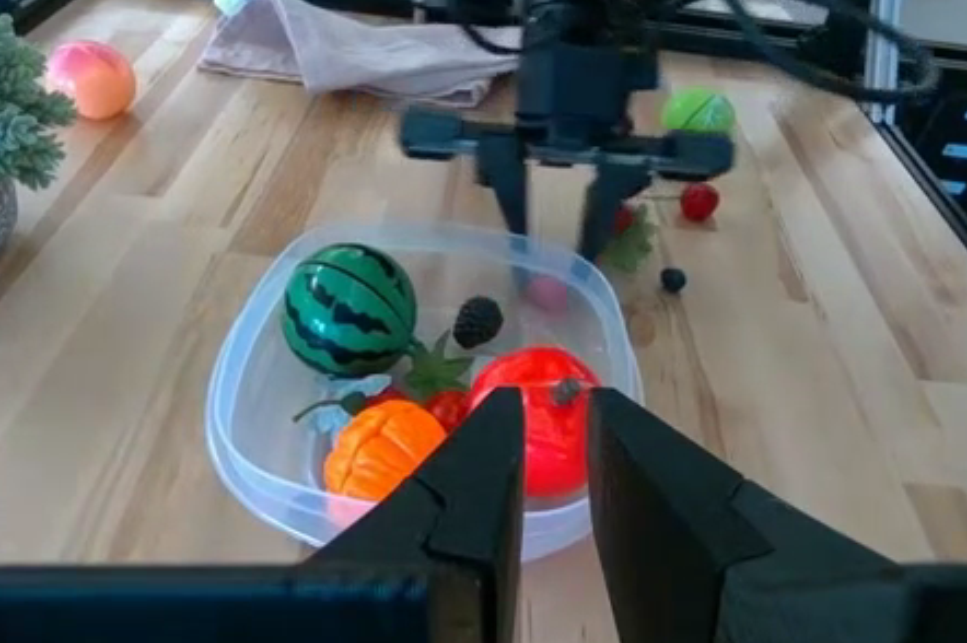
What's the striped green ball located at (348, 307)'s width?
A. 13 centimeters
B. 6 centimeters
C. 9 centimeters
B
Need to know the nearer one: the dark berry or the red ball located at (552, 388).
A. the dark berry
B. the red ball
B
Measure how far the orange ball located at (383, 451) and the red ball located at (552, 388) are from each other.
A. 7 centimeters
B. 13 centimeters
A
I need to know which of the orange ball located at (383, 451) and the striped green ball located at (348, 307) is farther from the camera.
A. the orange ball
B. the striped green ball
B
